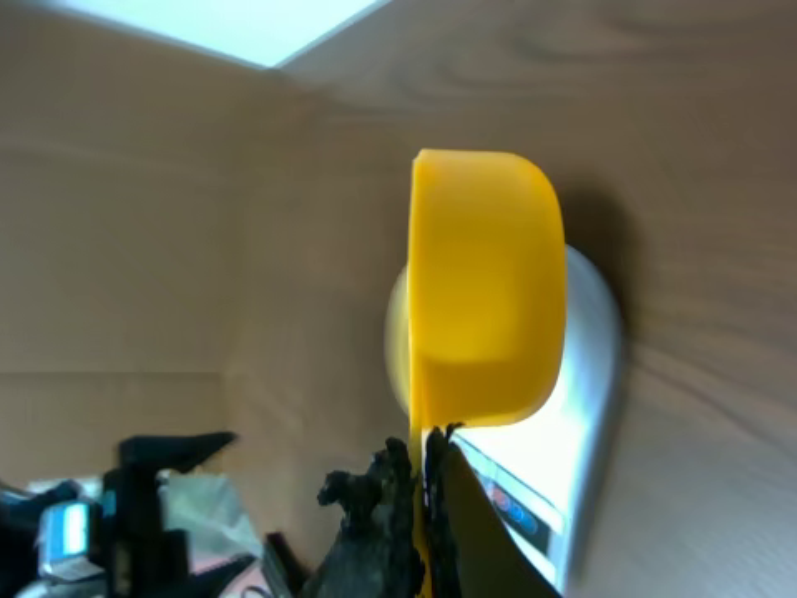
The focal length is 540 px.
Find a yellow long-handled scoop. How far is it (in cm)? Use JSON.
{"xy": [487, 268], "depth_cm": 10.7}
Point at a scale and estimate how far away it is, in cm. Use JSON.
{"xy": [535, 455], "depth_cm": 35.1}
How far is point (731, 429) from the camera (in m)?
0.27
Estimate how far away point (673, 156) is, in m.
0.31
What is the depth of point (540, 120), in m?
0.41
